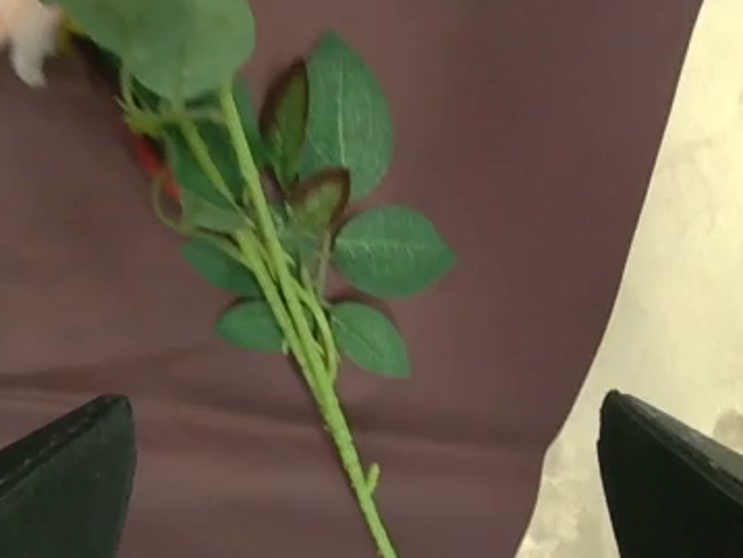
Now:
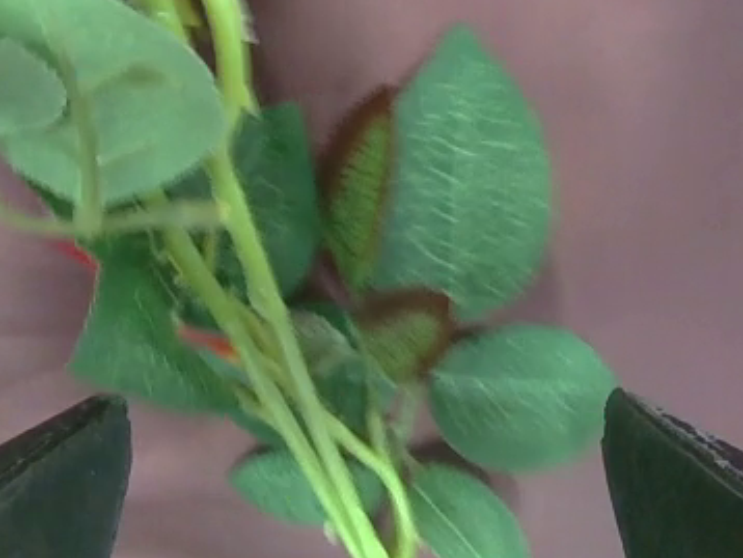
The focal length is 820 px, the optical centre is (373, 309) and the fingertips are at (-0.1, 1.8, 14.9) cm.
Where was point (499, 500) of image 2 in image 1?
[385, 320]
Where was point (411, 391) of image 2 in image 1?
[326, 248]
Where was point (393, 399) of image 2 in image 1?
[316, 252]
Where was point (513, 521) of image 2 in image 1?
[396, 333]
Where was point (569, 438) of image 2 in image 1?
[421, 278]
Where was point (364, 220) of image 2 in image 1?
[292, 136]
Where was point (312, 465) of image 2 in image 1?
[274, 297]
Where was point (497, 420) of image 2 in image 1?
[377, 267]
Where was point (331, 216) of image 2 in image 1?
[269, 141]
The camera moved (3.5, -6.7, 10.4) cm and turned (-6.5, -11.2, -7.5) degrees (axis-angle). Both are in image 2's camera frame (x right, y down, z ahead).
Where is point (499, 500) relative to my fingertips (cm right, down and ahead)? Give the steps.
Same point in image 1: (385, 320)
Lens distortion: small
With the camera's turn undone = (385, 320) rotated by (6.5, 11.2, 7.5) degrees = (553, 238)
Parallax in y = 238 - 500 = -262 px
Pixels from centre = 238 - 309 = -71 px
Depth = (focal length · move down - pixels from centre · move ahead) / parallax = (820 · (-6.7) - (-71) · 10.4) / (-262) = (-5494 - (-738.4)) / (-262) = -4755.6 / (-262) = 18.2 cm
Right of the camera = (x - centre x) · depth / focal length = (499 - 373) · 18.2 / 820 = 2.8 cm
Down from the camera = (y - centre y) · depth / focal length = (500 - 309) · 18.2 / 820 = 4.2 cm
Offset = (right, down, depth) - fingertips = (2.8, 4.2, 18.2) - (-0.1, 1.8, 14.9) = (2.9, 2.4, 3.3) cm
Between the fingers? no
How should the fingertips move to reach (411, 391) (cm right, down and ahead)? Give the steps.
Same point in image 1: (326, 248)
Lens distortion: small
With the camera's turn undone = (326, 248) rotated by (6.5, 11.2, 7.5) degrees = (502, 157)
Parallax in y = 157 - 391 = -234 px
Pixels from centre = 157 - 309 = -152 px
Depth = (focal length · move down - pixels from centre · move ahead) / parallax = (820 · (-6.7) - (-152) · 10.4) / (-234) = (-5494 - (-1580.8)) / (-234) = -3913.2 / (-234) = 16.7 cm
Right of the camera = (x - centre x) · depth / focal length = (411 - 373) · 16.7 / 820 = 0.8 cm
Down from the camera = (y - centre y) · depth / focal length = (391 - 309) · 16.7 / 820 = 1.7 cm
Offset = (right, down, depth) - fingertips = (0.8, 1.7, 16.7) - (-0.1, 1.8, 14.9) = (0.9, -0.1, 1.8) cm
Between the fingers? maybe
